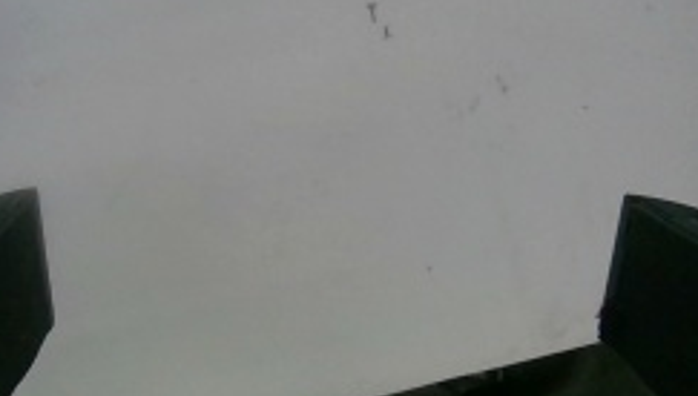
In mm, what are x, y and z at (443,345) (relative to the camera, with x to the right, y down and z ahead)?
(40, 64, 281)

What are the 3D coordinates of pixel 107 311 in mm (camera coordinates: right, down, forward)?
(-101, 48, 250)

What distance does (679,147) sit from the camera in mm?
276

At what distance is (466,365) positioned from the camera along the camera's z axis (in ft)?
0.936

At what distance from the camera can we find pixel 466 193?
265mm

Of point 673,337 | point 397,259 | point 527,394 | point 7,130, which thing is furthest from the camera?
point 527,394

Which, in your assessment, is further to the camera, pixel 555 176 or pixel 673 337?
pixel 555 176

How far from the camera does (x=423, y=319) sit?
10.87 inches

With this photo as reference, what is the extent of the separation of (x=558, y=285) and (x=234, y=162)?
14.9 cm

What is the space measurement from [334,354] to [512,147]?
0.374 ft

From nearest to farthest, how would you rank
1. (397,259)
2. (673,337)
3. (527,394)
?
(673,337), (397,259), (527,394)

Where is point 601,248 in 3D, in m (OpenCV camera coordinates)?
(0.105, 0.021, 0.282)

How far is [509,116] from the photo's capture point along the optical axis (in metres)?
0.260

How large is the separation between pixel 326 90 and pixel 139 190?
8.4 cm

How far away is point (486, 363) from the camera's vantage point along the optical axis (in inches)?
11.28

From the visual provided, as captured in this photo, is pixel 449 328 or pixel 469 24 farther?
pixel 449 328

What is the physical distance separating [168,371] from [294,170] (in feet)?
0.336

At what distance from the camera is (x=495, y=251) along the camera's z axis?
27.4cm

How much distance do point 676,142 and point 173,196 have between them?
0.207 metres

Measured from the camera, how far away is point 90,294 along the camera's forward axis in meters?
0.247

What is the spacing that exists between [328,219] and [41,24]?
13.5cm

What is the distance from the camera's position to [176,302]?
25.5 centimetres
